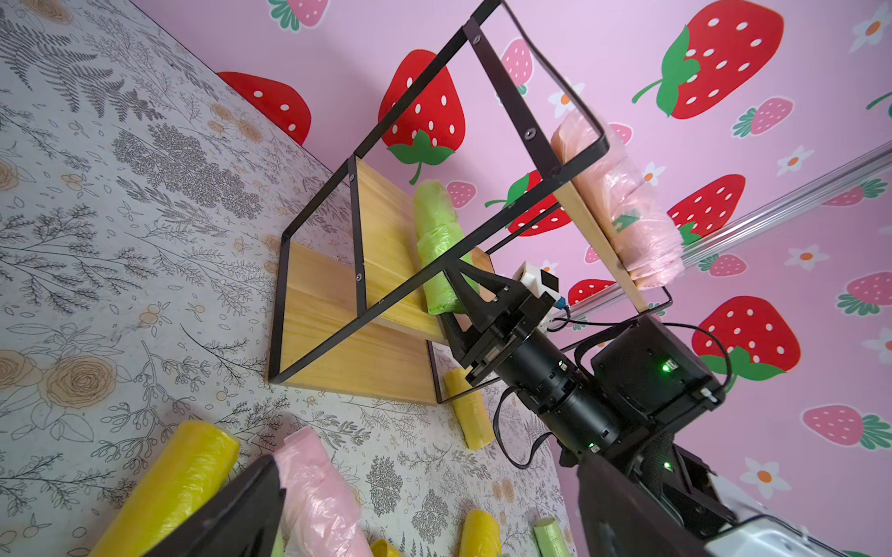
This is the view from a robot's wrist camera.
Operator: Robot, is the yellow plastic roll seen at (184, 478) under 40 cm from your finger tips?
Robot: yes
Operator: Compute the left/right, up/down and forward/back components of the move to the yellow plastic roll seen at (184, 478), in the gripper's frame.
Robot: 18.3 cm left; 13.0 cm down; 8.2 cm forward
